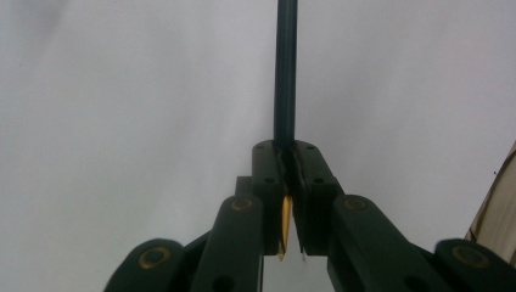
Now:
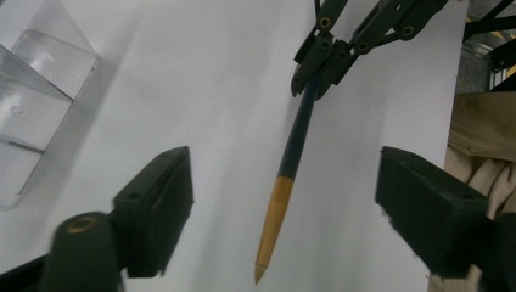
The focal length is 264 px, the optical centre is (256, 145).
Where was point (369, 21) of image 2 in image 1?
moved
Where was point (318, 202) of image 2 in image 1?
[385, 60]
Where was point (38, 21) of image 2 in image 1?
out of view
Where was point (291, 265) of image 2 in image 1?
[338, 127]
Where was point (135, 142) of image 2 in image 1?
out of view
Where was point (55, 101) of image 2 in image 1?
out of view
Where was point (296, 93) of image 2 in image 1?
moved
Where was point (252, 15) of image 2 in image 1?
out of view
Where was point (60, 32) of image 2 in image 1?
out of view
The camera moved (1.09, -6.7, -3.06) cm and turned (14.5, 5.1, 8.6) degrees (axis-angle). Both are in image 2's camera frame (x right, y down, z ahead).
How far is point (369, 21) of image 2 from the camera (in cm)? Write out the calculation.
Same point in image 1: it moved, so can't triangulate
Depth ≈ 14.7 cm
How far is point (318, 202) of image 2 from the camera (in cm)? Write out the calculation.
Same point in image 1: (385, 60)
Lens distortion: small
Without the rotation = (385, 60) rotated by (-14.5, -5.1, -8.6) degrees = (343, 116)
Disparity in y = 116 − 202 = -86 px
Pixels from centre = 116 − 145 = -29 px
Depth = (focal length × move down − pixels from centre × move ahead) ÷ disparity = (264 × (-6.7) − (-29) × (-3.06)) ÷ (-86) = (-1768.8 − 88.74) ÷ (-86) = -1857.54 ÷ (-86) = 21.6 cm
